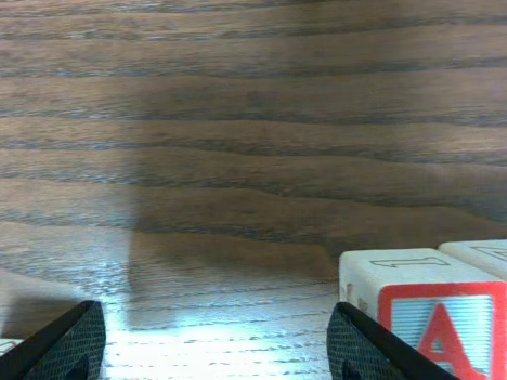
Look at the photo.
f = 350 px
**Is the block at pixel (434, 299) further left than the gripper is?**
No

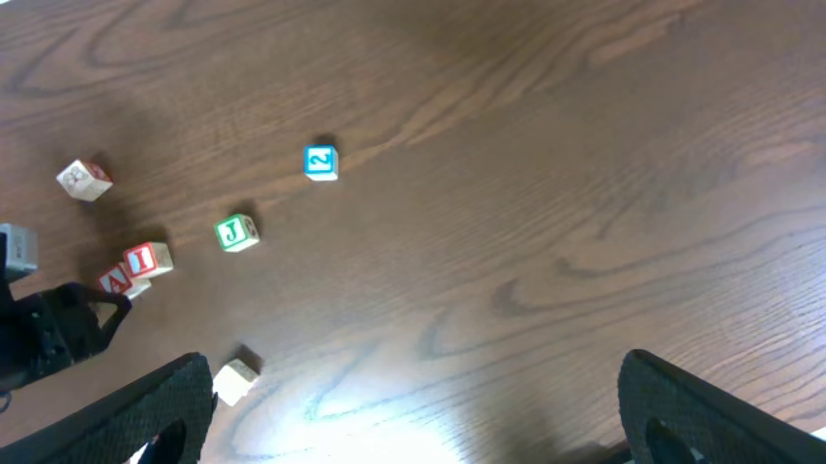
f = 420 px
**Is the pale block at pixel (147, 258) further left than the gripper is?**
Yes

